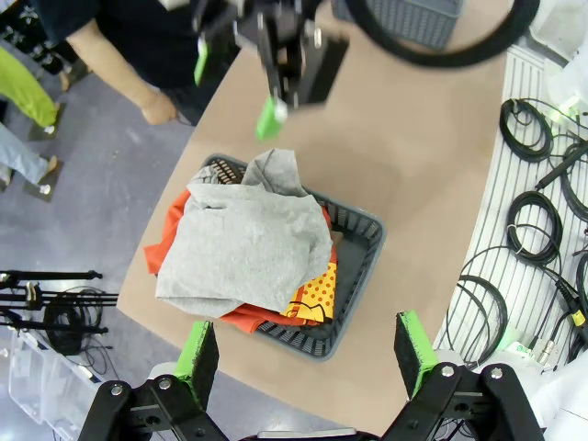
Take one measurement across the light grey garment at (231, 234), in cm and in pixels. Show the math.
True size: about 19.4 cm
Opposite edges: (175, 240), (326, 225)
Apparent size = sqrt((326 - 175)^2 + (240 - 225)^2) = 152 px
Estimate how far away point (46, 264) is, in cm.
164.9
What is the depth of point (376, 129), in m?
0.619
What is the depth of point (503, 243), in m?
0.675
